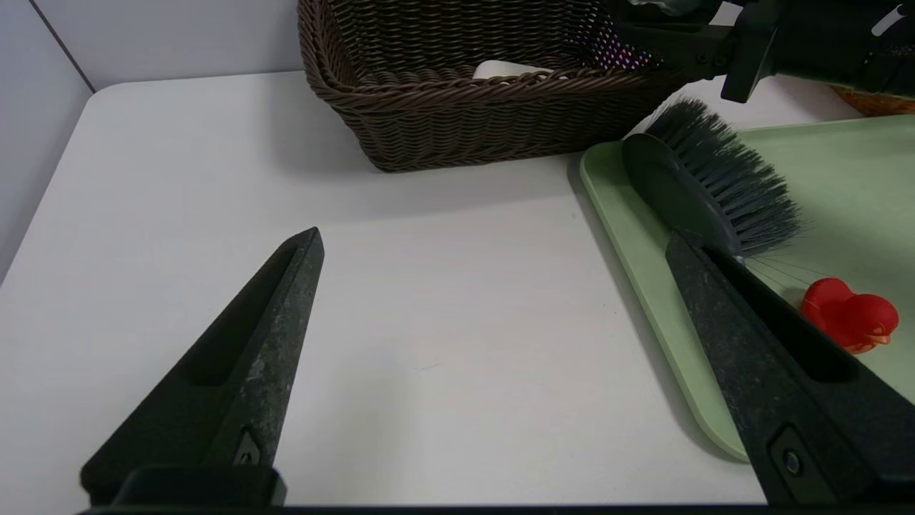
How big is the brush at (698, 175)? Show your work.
True span ~ 12.8 cm
Opposite edges: (647, 127), (774, 247)
Span in pixels = sqrt((774 - 647)**2 + (247 - 127)**2) = 175 px
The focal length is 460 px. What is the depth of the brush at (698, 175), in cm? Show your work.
Distance from the camera = focal length * true span / span in pixels = 460 * 12.8 / 175 = 33.6 cm
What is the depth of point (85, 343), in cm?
28.7
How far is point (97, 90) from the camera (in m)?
0.449
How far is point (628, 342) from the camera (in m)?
0.300
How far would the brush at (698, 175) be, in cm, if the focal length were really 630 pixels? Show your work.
Distance from the camera = focal length * true span / span in pixels = 630 * 12.8 / 175 = 46.1 cm
